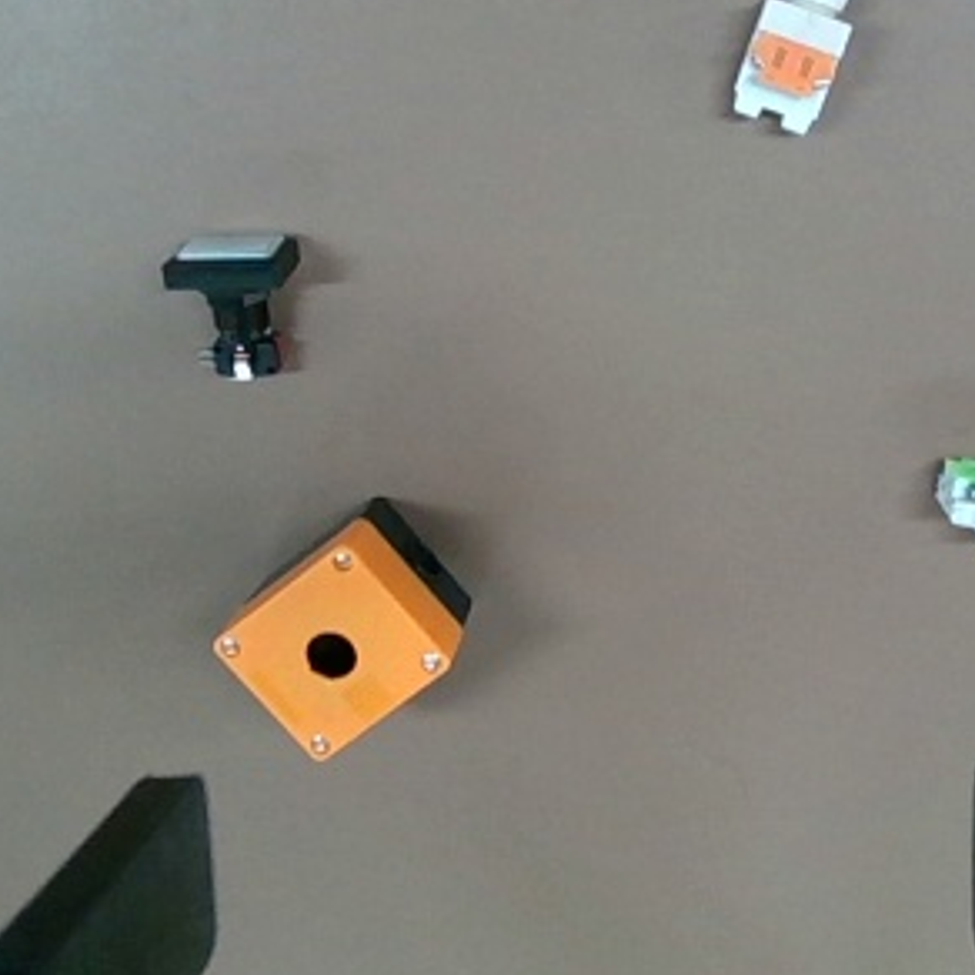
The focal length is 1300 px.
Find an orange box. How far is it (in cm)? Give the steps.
Position in the image: (355, 629)
Edges: (267, 706), (435, 559)
Apparent size = √((435 − 267)² + (706 − 559)²) = 223 px
Real size ≈ 9.4 cm
Distance from the camera = focal length × real size / apparent size = 1300 × 9.4 / 223 = 54.8 cm
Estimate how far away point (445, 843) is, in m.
0.639
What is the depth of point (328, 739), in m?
0.558
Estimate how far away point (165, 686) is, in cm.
62.2
